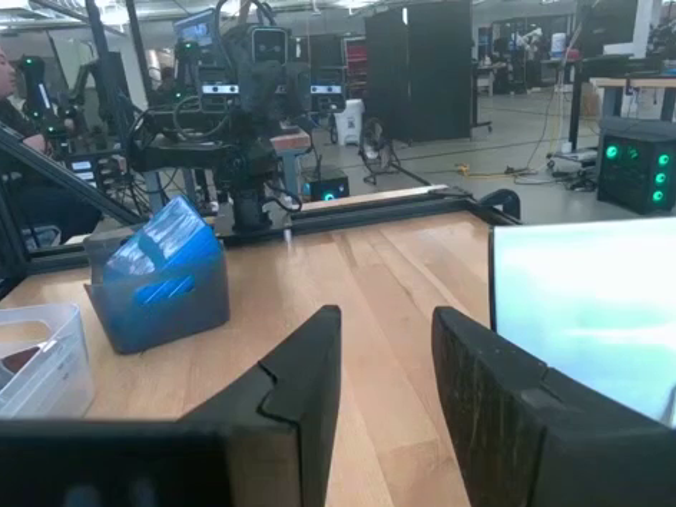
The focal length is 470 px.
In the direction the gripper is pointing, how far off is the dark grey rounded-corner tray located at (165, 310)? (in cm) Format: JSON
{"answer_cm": 31.4}
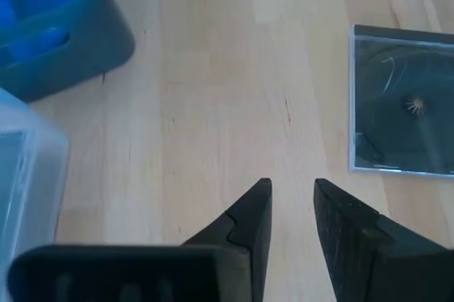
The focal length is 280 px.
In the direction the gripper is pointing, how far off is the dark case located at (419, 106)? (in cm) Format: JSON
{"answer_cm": 15.5}
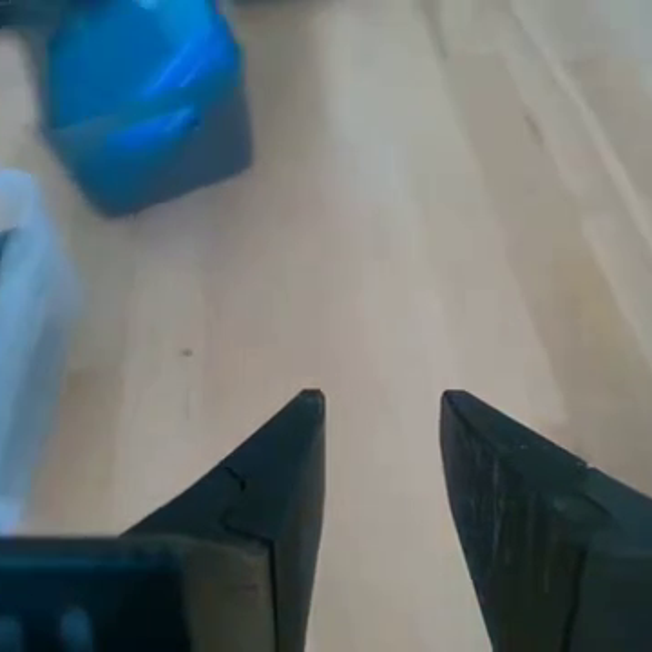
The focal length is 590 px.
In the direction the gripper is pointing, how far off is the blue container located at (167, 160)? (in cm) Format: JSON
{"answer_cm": 29.5}
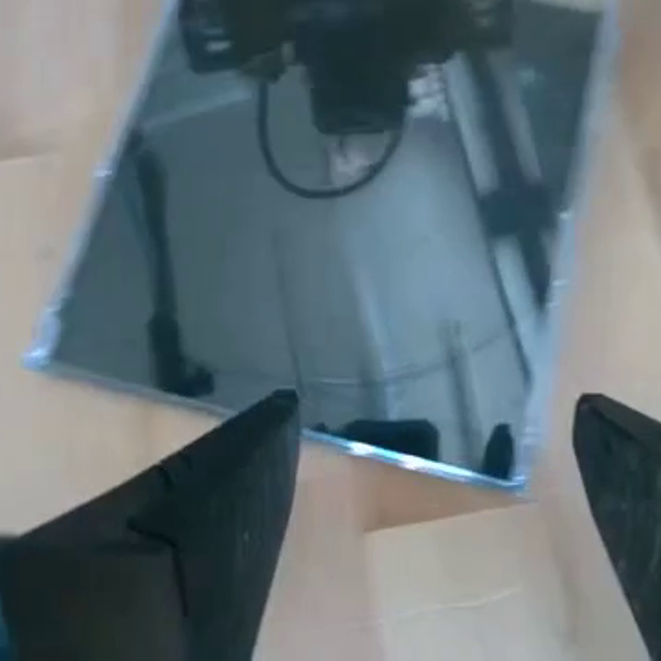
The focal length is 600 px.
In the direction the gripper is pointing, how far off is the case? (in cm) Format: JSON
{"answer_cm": 6.6}
